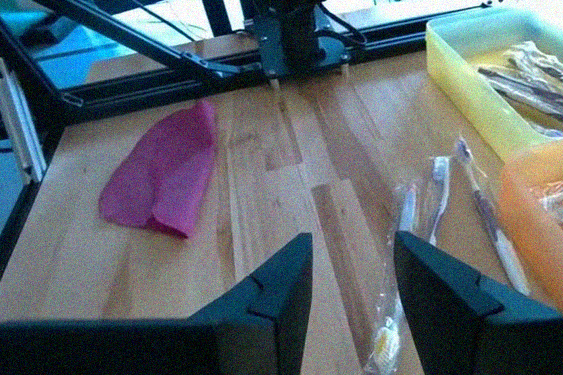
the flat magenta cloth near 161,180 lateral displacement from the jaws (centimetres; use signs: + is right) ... -19.9
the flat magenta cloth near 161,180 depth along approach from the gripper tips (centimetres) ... 26.9
